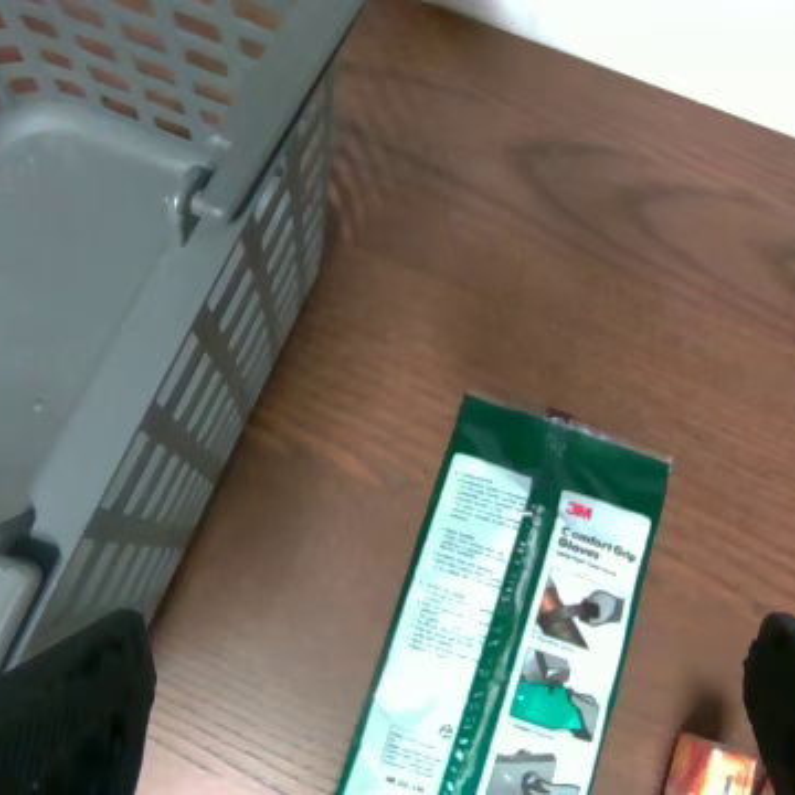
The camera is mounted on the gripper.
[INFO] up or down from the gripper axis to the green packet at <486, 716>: down
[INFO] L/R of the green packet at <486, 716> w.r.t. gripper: right
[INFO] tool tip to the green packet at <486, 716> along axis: 21.1 centimeters
